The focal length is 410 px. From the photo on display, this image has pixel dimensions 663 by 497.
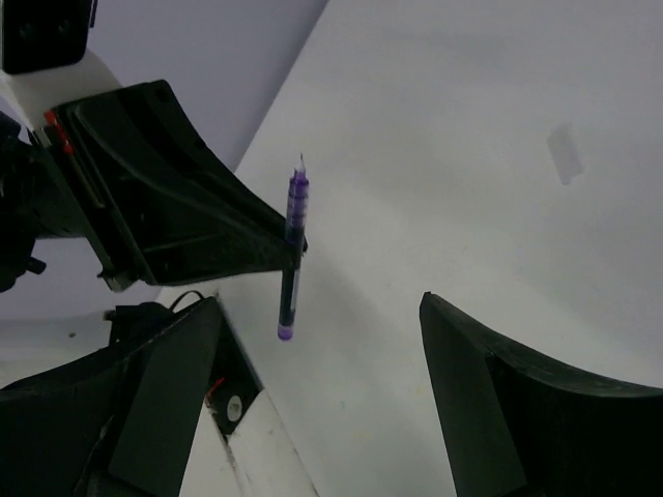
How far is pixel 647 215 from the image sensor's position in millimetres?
248

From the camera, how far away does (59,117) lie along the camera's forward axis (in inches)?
7.33

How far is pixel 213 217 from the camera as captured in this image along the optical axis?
0.203 m

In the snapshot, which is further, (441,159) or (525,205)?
(441,159)

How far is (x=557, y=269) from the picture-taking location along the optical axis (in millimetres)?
277

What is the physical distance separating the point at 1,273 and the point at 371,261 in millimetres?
292

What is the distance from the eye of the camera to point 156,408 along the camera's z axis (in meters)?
0.098

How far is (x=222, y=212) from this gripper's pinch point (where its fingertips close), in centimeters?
8.1

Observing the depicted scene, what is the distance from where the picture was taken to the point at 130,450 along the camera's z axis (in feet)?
0.277

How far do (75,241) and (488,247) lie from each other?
0.654 metres

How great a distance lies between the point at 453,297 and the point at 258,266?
18.0cm

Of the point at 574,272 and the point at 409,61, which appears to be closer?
the point at 574,272

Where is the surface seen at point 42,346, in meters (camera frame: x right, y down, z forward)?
(-0.301, 0.098, 0.419)

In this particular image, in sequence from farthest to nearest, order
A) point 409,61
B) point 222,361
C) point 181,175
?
1. point 222,361
2. point 409,61
3. point 181,175

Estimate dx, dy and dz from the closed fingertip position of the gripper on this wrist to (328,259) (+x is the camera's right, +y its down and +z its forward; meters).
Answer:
(0.000, -0.011, 0.305)

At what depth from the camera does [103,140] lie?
184 mm

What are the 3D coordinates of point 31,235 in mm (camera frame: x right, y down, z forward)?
(-199, -11, 267)

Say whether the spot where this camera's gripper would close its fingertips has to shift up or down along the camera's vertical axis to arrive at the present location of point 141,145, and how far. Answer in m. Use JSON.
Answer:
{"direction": "up", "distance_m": 0.070}

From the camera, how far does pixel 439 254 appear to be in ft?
1.153

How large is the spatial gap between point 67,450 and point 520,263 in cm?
29.4

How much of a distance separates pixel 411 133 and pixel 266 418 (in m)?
0.341

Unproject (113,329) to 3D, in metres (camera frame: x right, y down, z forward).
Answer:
(-0.241, 0.086, 0.445)

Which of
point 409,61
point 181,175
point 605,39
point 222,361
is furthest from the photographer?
point 222,361

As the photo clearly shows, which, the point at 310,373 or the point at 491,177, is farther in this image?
the point at 310,373

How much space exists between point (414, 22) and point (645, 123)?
0.299 meters

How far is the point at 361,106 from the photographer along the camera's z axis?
1.643ft

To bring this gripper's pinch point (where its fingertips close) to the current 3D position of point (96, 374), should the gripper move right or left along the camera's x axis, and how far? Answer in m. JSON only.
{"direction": "left", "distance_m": 0.041}
